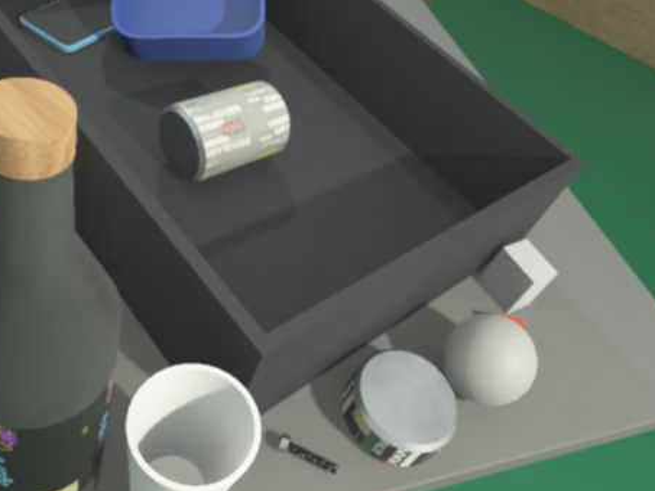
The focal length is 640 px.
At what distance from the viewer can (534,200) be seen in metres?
0.58

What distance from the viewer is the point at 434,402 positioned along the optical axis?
0.50m

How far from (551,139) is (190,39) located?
38.0 centimetres

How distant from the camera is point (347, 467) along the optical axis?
1.574ft

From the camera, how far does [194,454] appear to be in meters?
0.43

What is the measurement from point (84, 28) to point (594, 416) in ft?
2.14

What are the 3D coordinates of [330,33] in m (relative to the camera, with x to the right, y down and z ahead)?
(0.003, -0.256, 0.774)

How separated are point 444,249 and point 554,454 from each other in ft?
0.72

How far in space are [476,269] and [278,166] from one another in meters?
0.22

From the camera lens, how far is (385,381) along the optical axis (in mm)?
496

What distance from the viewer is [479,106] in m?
0.67

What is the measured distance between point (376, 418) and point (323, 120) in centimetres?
38.0

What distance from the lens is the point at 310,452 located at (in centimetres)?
46.7

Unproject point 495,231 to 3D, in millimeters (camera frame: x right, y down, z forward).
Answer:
(145, -12, 571)

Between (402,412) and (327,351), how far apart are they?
7.2cm

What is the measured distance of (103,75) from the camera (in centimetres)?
67.1

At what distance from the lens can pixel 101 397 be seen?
30.4 centimetres

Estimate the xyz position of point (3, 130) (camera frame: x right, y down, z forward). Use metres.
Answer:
(-0.096, -0.034, 0.184)
